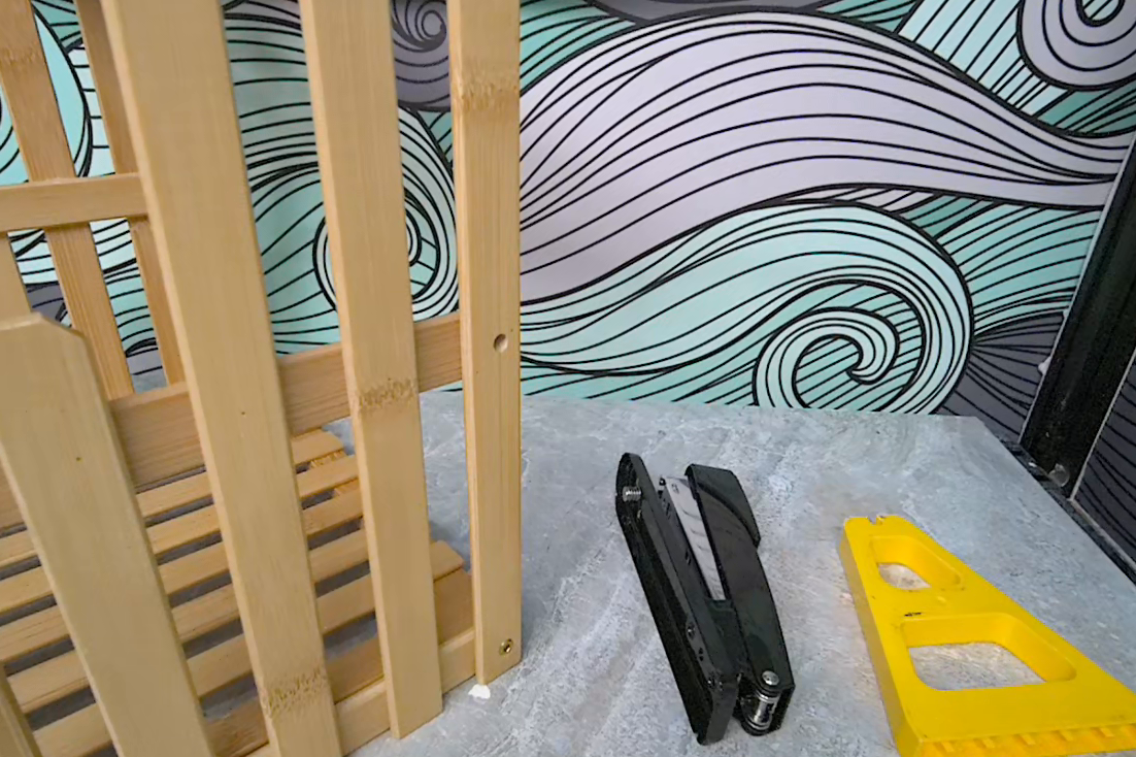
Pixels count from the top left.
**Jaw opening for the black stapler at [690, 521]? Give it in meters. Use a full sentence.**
The real width of the black stapler at [690, 521] is roughly 0.05m.

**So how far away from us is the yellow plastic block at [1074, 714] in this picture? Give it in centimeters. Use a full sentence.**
From the lens, the yellow plastic block at [1074, 714] is about 25cm away.

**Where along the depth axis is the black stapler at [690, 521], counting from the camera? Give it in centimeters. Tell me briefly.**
The black stapler at [690, 521] sits 33cm from the camera.

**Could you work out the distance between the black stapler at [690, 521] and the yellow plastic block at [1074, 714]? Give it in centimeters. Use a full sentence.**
Measured point to point, the black stapler at [690, 521] and the yellow plastic block at [1074, 714] are 16cm apart.

